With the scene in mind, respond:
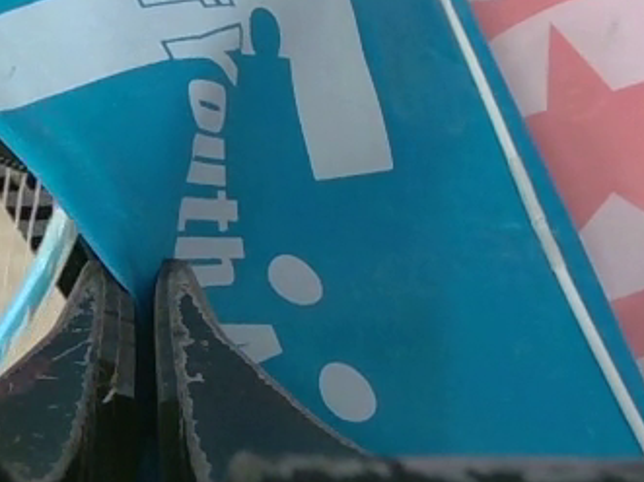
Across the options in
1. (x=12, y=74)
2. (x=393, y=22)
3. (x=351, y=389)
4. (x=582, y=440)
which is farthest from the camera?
(x=393, y=22)

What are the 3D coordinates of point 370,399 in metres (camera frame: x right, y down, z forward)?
(0.009, 0.032, 0.183)

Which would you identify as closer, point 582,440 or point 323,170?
point 323,170

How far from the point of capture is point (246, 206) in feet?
0.569

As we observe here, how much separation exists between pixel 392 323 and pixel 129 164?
77mm

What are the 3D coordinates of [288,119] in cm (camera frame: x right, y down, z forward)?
(-0.8, -2.8, 19.3)

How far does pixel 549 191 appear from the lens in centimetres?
26.3

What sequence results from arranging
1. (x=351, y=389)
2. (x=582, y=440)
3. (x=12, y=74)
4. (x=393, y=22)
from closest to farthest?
(x=12, y=74)
(x=351, y=389)
(x=582, y=440)
(x=393, y=22)

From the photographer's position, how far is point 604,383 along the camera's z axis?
0.236 m

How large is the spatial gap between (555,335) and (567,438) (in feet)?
0.088

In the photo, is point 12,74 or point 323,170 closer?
point 12,74

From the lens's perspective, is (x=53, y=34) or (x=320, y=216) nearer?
(x=53, y=34)

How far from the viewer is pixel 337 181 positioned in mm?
199

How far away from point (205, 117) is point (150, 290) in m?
0.050

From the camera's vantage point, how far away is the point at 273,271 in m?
0.175

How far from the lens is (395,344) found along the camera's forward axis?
19.3cm

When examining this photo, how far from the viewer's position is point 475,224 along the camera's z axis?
0.758 feet

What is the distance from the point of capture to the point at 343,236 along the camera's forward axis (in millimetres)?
194

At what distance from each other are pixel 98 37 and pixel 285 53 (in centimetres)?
5.4

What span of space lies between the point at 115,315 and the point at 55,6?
7.5 cm

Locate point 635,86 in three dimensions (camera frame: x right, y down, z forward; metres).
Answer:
(0.091, -0.047, 0.267)

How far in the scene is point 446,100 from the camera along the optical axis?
24.5 cm

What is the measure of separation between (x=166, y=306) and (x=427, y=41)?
0.158m
